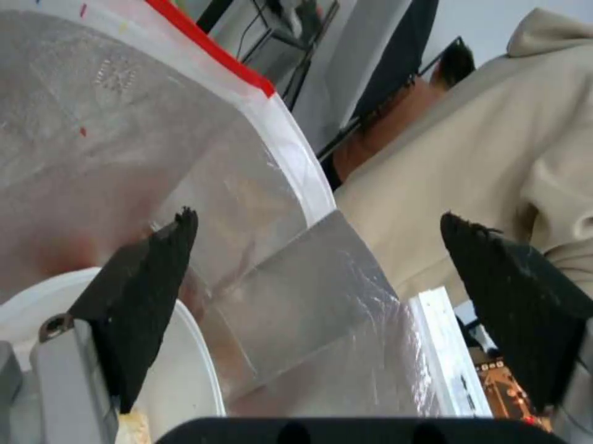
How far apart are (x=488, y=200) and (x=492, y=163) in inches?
2.11

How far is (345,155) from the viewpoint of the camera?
1.769 metres

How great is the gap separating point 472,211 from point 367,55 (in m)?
0.870

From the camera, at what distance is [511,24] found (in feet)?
6.282

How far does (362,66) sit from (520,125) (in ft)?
2.743

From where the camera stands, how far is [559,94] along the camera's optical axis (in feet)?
1.829

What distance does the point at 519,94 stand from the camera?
1.911 ft

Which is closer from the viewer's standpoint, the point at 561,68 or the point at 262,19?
the point at 561,68

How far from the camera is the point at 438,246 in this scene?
0.606 meters

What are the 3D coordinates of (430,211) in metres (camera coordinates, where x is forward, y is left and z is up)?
(0.612, -0.275, 0.015)

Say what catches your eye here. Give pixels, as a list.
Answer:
- white bowl (185, 383)

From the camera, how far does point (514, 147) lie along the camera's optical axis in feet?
1.866

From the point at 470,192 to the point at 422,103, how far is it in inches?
43.83

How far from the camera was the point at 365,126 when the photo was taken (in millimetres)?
1706

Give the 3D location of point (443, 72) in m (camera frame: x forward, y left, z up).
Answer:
(1.559, -0.773, 0.585)

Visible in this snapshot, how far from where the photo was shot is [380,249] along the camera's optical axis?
63.3cm
